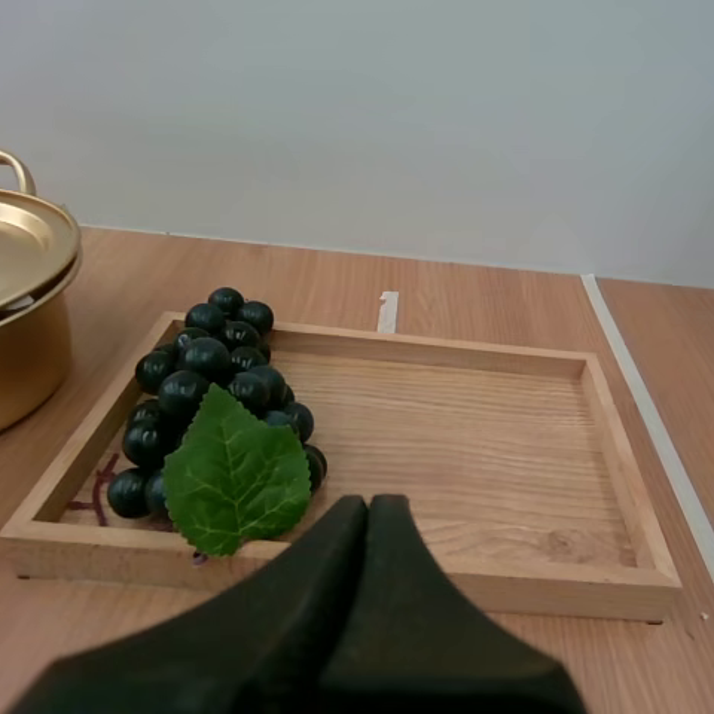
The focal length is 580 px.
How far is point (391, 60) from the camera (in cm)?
39.7
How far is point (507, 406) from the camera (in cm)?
33.0
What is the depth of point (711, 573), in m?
0.264
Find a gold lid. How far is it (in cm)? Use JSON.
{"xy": [20, 238], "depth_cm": 30.3}
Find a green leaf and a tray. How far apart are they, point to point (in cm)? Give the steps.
Green leaf: at (237, 475), depth: about 21.7 cm
Tray: at (502, 439), depth: about 30.7 cm
Difference across the image: about 11.0 cm
Depth difference = 30.7 - 21.7 = 9.0 cm
Distance = sqrt(difference across the image^2 + depth difference^2) = sqrt(11.0^2 + 9.0^2) = 14.2 cm
